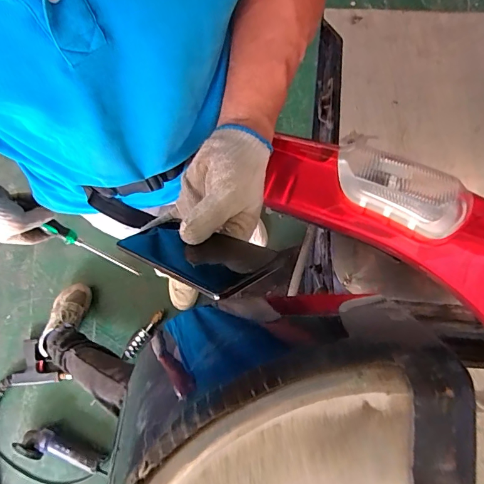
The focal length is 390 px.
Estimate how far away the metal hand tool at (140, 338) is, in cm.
135.7
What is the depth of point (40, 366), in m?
1.356
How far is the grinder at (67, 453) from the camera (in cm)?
130.4
